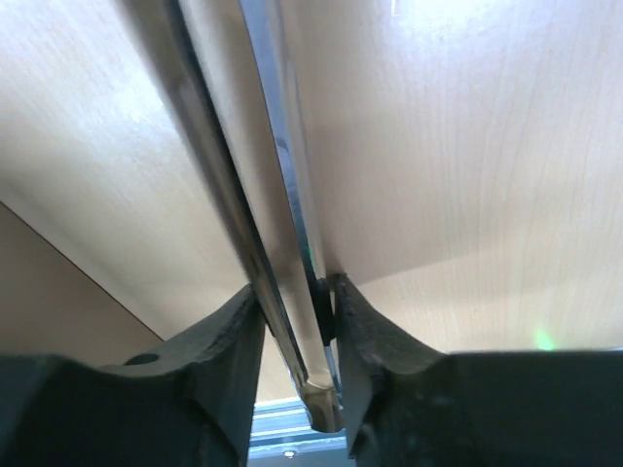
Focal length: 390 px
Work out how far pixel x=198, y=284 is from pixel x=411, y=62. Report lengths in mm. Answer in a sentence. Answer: Going straight from pixel x=198, y=284 to pixel x=411, y=62 covers 104 mm.
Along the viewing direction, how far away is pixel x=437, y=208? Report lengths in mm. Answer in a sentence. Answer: Pixel x=437, y=208 lies at roughly 122 mm from the camera.
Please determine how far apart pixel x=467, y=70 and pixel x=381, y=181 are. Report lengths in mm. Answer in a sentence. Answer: The real-world distance between pixel x=467, y=70 and pixel x=381, y=181 is approximately 37 mm.
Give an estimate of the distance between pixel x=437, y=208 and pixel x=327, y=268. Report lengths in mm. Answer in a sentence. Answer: The 3D distance between pixel x=437, y=208 and pixel x=327, y=268 comes to 43 mm.
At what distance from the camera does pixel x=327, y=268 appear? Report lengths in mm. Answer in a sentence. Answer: Pixel x=327, y=268 sits 139 mm from the camera.
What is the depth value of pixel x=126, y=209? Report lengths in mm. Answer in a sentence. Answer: Pixel x=126, y=209 has a depth from the camera of 119 mm.
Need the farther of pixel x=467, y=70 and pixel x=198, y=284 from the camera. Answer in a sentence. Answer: Of pixel x=467, y=70 and pixel x=198, y=284, the one farther from the camera is pixel x=198, y=284.
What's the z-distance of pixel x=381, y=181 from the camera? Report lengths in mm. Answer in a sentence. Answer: Relative to the camera, pixel x=381, y=181 sits at a depth of 114 mm.
